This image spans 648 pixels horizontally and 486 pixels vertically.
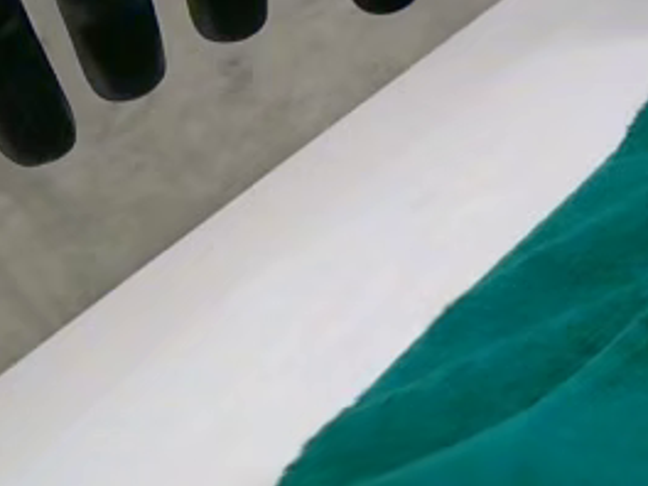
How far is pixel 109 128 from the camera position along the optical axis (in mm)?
668

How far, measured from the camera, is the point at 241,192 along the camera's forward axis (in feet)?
2.372

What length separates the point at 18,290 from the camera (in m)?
0.639

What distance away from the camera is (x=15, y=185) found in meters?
0.636

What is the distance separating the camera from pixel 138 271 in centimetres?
68.1

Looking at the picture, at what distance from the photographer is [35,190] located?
2.110 feet

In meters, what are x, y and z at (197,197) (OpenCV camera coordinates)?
(-0.088, -0.030, 0.705)

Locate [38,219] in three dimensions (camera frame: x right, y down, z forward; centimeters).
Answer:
(-18.2, -1.3, 64.5)

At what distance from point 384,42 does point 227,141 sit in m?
0.162

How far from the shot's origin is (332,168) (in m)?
0.640

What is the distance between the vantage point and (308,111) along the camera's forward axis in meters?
0.753

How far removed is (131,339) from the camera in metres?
0.549

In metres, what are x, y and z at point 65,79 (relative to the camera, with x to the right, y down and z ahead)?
(-0.163, -0.102, 0.651)
